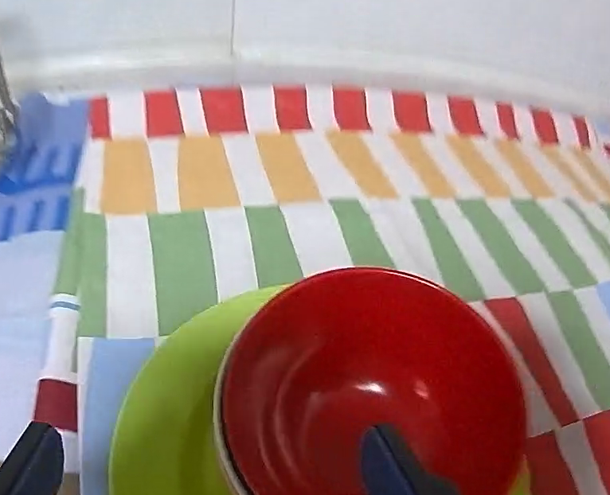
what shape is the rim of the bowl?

round

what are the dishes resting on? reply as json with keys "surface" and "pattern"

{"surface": "cloth", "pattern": "multicoloured stripes"}

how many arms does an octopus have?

eight

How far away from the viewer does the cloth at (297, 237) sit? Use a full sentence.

The range from the camera to the cloth at (297, 237) is 36.1 cm.

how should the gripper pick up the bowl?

pinch it gently by the rim

